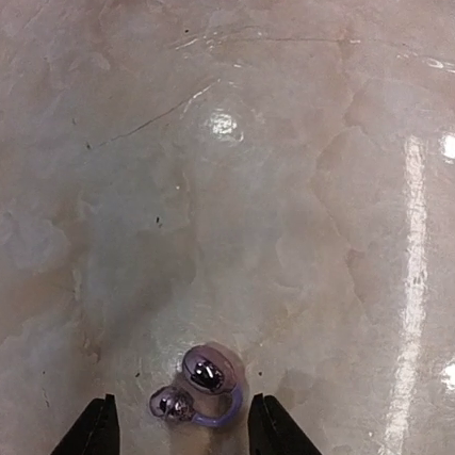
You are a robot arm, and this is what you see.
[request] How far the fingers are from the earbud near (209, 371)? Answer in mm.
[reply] 25 millimetres
